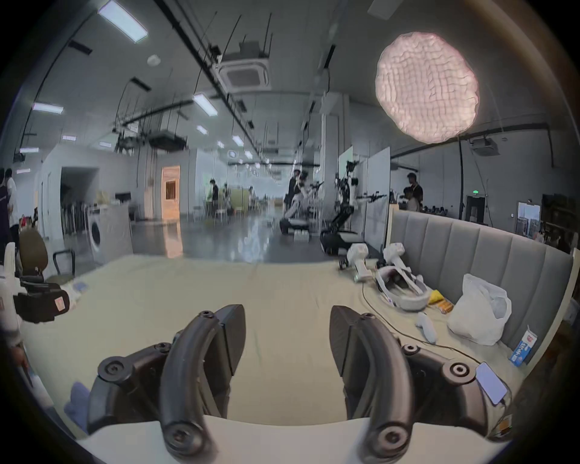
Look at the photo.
Question: Estimate the camera's range to point 230,263. [meters] Round it.
Answer: 1.00

Question: how far is point 165,207 from point 411,307 in real life
[meters] Round it.
Answer: 8.10

Question: From where this photo was taken, how far away is point 411,307, in meters? Round it.
Answer: 0.51

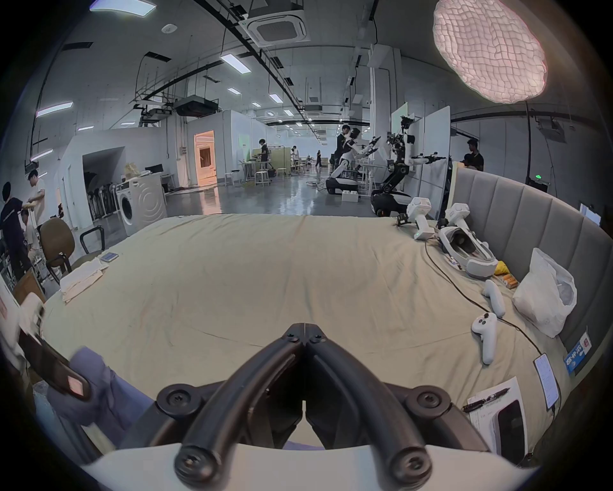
Question: Estimate the camera's range to point 451,189. [meters] Round it.
Answer: 0.83

Question: how far is point 229,288 from point 368,235 in real life
[meters] Round it.
Answer: 0.57

Question: From where this photo was taken, how far away is point 423,325, in meters? Round it.
Answer: 0.32

